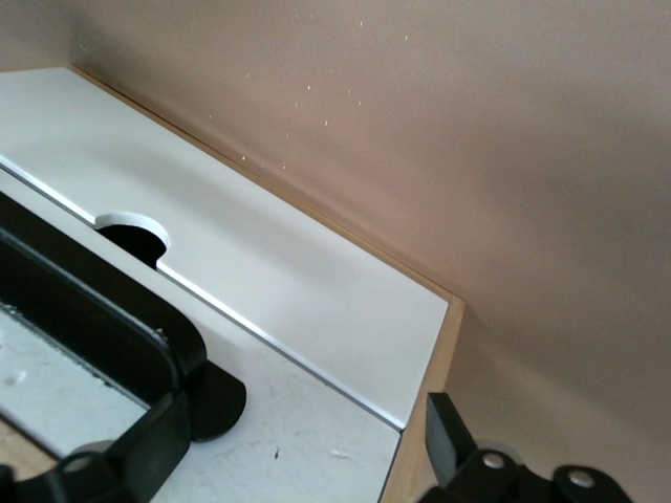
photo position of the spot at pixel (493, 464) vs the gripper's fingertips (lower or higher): Lower.
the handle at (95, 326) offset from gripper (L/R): 75 mm left.
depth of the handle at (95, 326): 142 mm.
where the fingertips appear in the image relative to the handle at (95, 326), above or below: Below.
